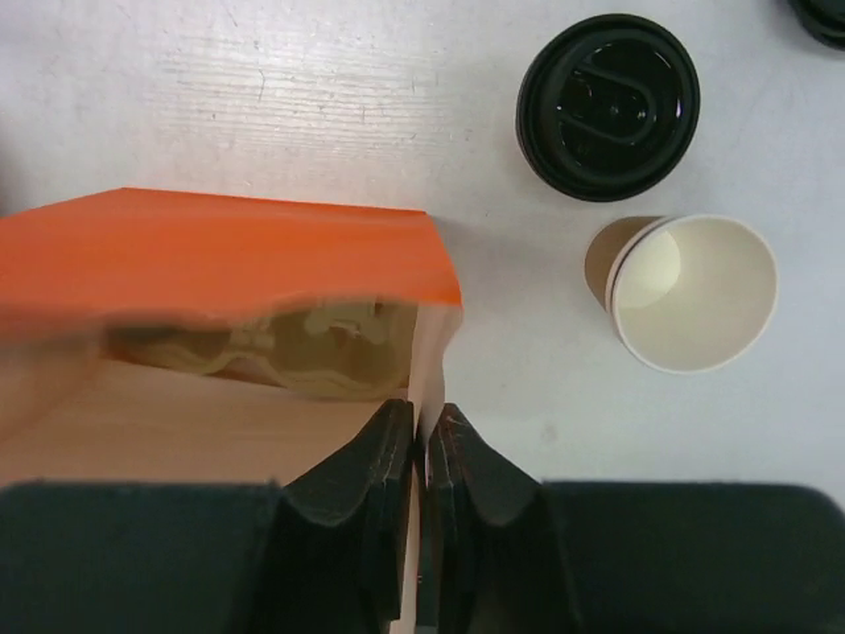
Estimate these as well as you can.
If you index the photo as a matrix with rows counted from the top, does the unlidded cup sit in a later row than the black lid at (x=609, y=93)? yes
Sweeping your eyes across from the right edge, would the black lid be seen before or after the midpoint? before
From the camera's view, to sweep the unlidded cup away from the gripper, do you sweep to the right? yes
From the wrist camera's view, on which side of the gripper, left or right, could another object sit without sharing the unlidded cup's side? left
